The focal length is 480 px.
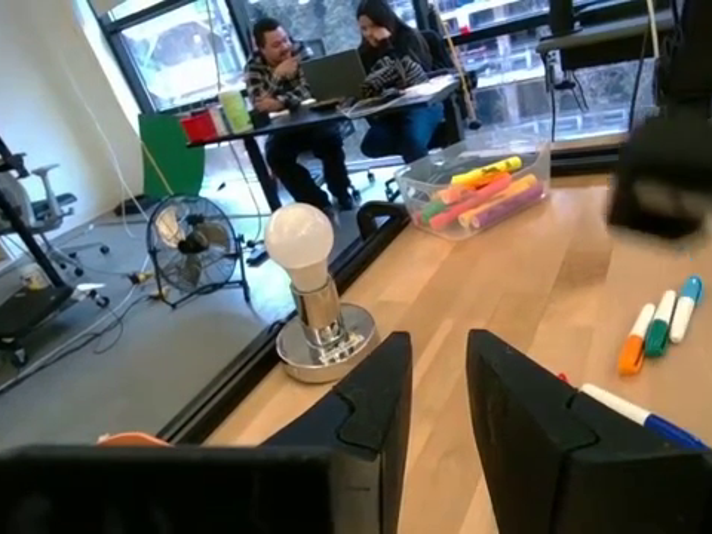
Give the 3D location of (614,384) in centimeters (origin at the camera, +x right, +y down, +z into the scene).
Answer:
(19.2, 8.8, 33.9)

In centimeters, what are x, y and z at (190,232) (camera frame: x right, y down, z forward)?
(-91.2, -19.4, 276.3)

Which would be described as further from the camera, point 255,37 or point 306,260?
point 255,37

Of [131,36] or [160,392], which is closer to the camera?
[160,392]

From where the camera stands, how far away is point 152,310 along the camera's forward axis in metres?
2.863

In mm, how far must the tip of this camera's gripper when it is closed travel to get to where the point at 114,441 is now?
314

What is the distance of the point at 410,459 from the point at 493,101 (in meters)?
3.256

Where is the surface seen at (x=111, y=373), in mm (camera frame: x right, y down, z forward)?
(-1135, 498, 2340)

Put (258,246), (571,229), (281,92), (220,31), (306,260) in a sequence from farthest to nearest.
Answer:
(220,31), (258,246), (281,92), (571,229), (306,260)

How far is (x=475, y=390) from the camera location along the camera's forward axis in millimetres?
94

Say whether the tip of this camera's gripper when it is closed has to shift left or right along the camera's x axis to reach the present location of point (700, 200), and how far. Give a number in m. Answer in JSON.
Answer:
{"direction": "right", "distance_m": 0.109}

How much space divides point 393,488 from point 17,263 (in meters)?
4.343

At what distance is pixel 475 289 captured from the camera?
51.0cm

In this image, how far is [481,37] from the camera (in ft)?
10.093

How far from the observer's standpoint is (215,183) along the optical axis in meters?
3.876

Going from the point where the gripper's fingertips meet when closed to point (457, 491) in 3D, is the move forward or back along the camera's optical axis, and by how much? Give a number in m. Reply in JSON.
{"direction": "forward", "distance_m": 0.196}

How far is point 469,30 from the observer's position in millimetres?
3091

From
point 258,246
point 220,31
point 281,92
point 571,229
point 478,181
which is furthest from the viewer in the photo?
point 220,31

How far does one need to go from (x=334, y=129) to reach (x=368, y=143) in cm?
43.2

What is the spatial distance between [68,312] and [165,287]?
72.4cm

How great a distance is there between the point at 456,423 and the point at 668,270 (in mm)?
266

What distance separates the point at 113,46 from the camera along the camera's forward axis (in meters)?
4.191

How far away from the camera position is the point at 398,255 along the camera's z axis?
64.1 cm

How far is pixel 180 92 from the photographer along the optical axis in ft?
13.647

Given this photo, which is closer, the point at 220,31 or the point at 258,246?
the point at 258,246

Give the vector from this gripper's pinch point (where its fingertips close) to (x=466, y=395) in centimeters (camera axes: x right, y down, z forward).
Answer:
(6.9, 8.3, 27.0)

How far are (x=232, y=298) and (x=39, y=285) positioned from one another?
4.772 ft
